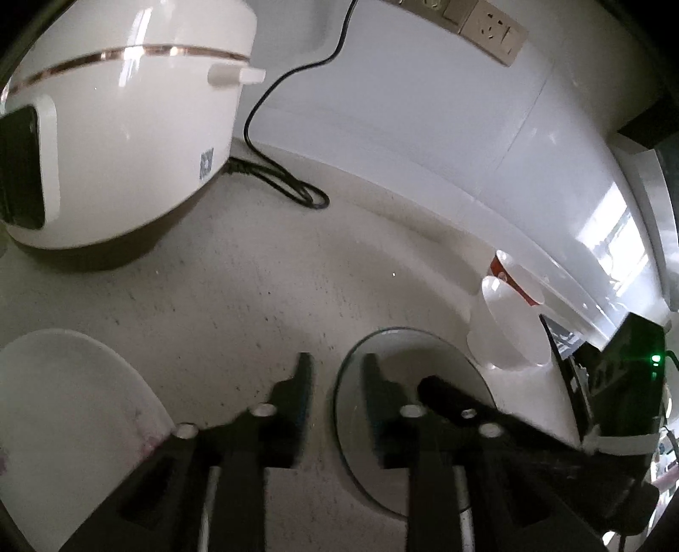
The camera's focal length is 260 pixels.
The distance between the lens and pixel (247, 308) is 19 centimetres.
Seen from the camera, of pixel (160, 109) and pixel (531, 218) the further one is pixel (531, 218).
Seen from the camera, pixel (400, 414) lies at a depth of 8 centimetres.
